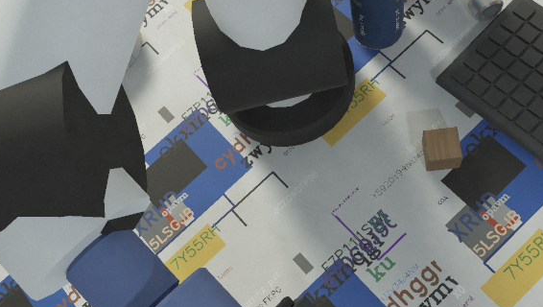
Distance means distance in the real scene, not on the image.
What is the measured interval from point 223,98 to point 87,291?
0.788 ft

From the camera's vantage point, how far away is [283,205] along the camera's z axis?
591 millimetres

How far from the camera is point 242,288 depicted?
1.875 ft

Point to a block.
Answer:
(441, 149)

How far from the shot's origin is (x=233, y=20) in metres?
0.474

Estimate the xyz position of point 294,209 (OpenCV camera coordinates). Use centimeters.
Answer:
(2.2, 5.5, 58.8)

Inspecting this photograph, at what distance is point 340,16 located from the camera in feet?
2.134

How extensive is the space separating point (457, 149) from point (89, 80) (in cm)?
35.0

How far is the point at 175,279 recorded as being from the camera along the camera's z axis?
13.40 inches

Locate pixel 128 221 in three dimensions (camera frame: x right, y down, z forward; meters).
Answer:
(-0.082, 0.039, 0.345)

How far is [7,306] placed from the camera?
24.05 inches

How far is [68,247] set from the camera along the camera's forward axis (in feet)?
1.004

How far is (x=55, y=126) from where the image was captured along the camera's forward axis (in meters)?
0.293
